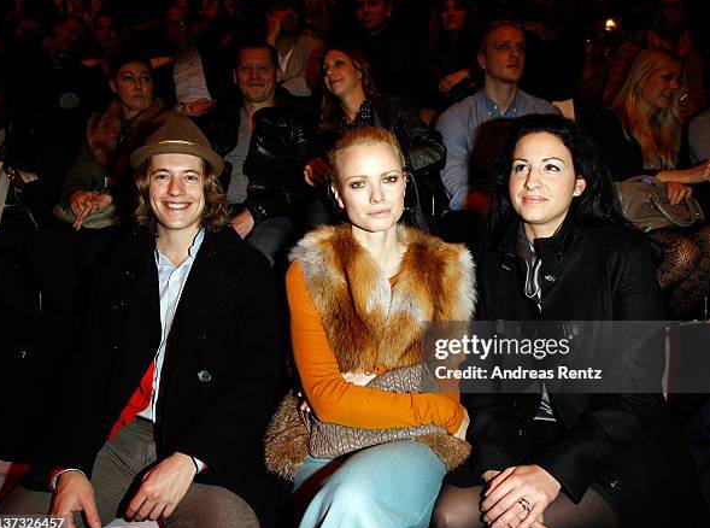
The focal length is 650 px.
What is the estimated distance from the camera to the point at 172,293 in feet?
7.78

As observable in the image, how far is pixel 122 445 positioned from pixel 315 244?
37.9 inches

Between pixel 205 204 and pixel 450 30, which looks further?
pixel 450 30

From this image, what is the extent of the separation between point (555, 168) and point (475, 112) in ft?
6.53

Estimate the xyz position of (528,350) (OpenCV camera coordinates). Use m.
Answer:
(0.60, 0.30, 2.25)

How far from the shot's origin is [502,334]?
2281mm

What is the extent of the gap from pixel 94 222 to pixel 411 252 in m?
2.50

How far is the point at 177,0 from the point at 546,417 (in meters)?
6.47

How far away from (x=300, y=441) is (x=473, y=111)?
2.67m

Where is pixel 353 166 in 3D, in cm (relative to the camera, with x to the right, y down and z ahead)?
(0, -33, 225)

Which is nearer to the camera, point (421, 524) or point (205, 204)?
point (421, 524)

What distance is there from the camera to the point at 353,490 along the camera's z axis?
72.7 inches

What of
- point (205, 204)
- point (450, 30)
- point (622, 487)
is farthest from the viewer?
point (450, 30)

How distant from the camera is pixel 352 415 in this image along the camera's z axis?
6.76 feet

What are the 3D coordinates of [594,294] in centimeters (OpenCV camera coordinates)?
(81, 10, 220)

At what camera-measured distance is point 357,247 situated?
228 cm

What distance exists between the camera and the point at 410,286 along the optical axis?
7.28 ft

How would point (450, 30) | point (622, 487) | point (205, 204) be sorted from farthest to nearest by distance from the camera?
point (450, 30), point (205, 204), point (622, 487)

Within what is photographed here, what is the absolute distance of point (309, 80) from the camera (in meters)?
5.37

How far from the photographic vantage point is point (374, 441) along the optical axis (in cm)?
211

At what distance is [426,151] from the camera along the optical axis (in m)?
3.59

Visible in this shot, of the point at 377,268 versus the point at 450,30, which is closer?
the point at 377,268

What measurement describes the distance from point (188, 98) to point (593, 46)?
350 cm
